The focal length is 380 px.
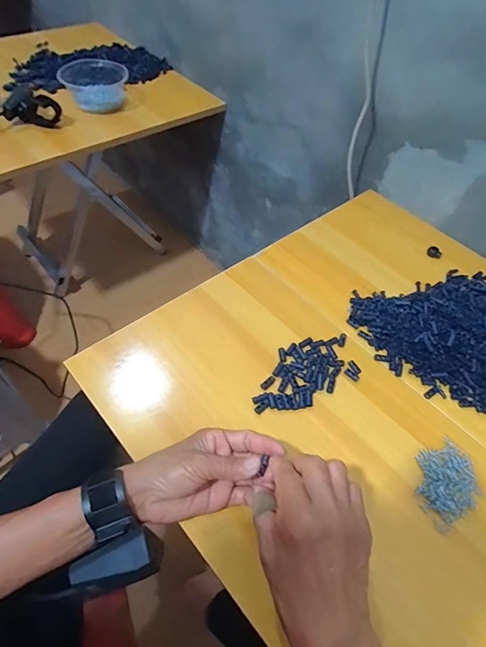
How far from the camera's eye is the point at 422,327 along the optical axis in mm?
480

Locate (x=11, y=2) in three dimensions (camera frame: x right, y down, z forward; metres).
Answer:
(-0.826, -1.148, 1.418)

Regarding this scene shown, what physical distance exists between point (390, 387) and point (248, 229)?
0.69 m

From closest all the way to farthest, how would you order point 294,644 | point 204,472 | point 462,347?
point 294,644
point 204,472
point 462,347

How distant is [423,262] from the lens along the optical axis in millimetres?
594

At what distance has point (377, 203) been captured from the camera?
0.68m

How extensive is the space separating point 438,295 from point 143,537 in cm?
47.1

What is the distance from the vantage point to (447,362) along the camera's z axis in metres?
0.46

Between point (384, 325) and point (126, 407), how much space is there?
342mm

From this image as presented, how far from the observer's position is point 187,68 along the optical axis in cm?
102.5

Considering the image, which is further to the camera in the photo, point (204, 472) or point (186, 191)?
point (186, 191)

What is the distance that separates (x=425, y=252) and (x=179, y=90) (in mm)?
685

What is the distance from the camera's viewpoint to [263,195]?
3.127 feet

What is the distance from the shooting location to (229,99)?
0.88 m

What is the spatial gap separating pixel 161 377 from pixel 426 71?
587 mm

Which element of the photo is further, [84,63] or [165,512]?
[84,63]

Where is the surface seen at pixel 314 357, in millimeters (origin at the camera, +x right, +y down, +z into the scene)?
(88, 42, 470)

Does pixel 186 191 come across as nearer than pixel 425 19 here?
No

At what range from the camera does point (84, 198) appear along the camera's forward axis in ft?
3.57

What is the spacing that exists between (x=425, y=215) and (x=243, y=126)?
1.504 ft

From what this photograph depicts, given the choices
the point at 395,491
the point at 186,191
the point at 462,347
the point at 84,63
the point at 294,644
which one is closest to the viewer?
the point at 294,644

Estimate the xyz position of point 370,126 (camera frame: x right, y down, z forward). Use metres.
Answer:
(0.219, -0.336, 0.661)

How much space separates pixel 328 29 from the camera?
0.68 metres
